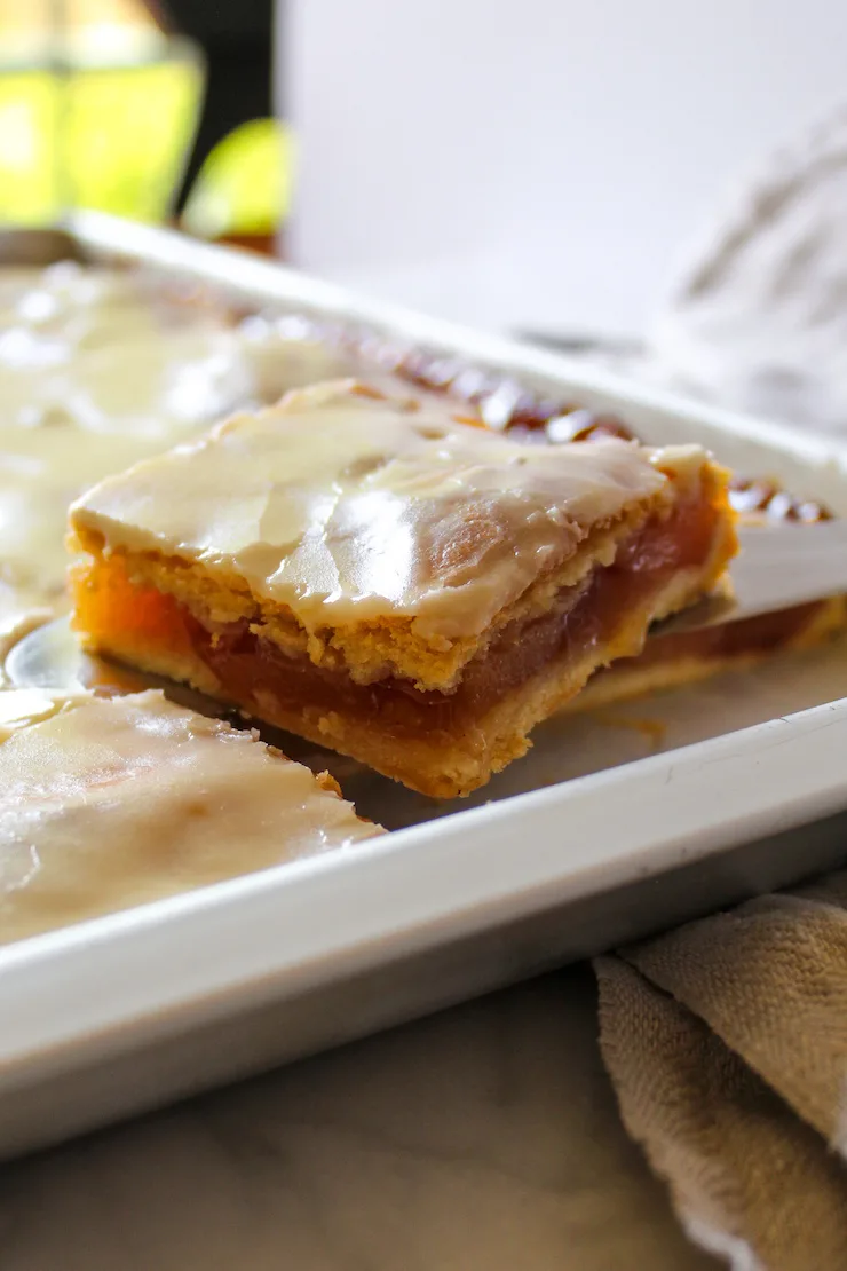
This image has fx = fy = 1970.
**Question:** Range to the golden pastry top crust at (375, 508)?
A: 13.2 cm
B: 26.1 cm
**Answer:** B

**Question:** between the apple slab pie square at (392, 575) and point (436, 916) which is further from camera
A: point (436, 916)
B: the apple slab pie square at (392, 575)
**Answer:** B

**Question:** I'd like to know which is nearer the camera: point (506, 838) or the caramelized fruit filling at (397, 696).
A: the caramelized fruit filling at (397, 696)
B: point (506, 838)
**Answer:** B

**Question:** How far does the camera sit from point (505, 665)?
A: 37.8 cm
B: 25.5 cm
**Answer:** B

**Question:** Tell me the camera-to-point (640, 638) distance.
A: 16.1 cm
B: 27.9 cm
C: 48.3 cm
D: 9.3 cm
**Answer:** B

